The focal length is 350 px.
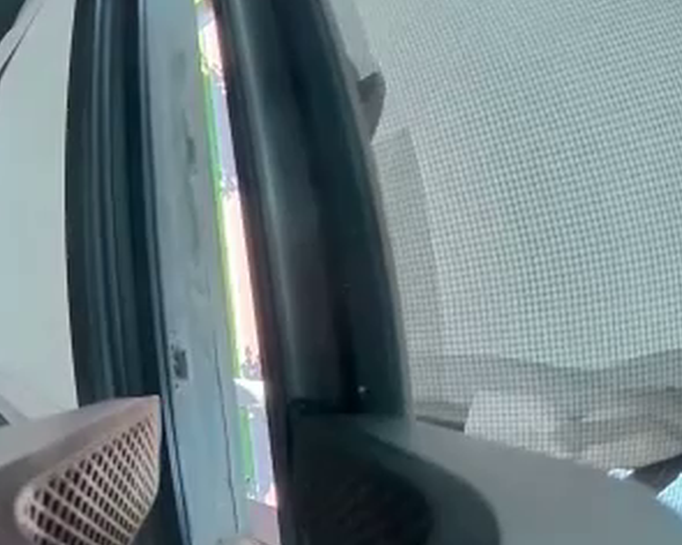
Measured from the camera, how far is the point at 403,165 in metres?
0.414

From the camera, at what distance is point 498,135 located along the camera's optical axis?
13.34 inches

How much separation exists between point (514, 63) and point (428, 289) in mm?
250

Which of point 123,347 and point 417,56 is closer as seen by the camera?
point 123,347

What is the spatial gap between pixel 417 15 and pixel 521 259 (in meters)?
0.296

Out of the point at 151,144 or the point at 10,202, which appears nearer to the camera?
the point at 151,144

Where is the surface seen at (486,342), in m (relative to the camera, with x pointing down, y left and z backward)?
(0.072, -0.150, -0.371)

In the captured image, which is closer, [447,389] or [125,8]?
[125,8]

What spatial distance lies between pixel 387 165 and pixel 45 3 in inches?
27.98

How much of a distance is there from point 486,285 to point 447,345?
8.0 centimetres

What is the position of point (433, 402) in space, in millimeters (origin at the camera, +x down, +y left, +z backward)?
(145, -107, -404)

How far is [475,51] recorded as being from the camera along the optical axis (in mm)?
335

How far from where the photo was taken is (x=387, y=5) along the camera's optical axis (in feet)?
1.273

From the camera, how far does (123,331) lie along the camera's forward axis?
16.1 centimetres

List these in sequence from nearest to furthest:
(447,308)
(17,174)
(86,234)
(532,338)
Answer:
(86,234) → (532,338) → (447,308) → (17,174)

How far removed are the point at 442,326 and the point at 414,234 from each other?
107 millimetres

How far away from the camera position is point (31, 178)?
18.33 inches

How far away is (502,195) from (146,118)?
0.323m

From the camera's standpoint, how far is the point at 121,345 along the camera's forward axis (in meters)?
0.158

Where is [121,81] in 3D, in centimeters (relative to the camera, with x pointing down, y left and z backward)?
(-12.0, 13.1, -16.8)

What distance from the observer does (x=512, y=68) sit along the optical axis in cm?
31.6

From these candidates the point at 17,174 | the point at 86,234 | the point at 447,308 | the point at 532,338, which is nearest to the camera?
the point at 86,234

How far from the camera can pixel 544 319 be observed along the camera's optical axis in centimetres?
33.1
